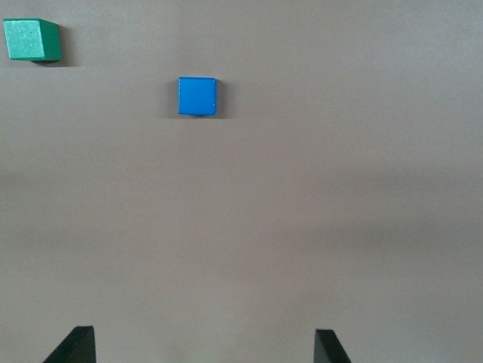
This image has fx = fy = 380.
<question>In which lateral direction, left or right, does the blue block at (x=195, y=90) sit relative to the gripper?</question>
<answer>left</answer>
<question>depth from camera for the blue block at (x=195, y=90)
A rough figure will do. Write numbers in words.</question>
<answer>five hundred ten millimetres</answer>
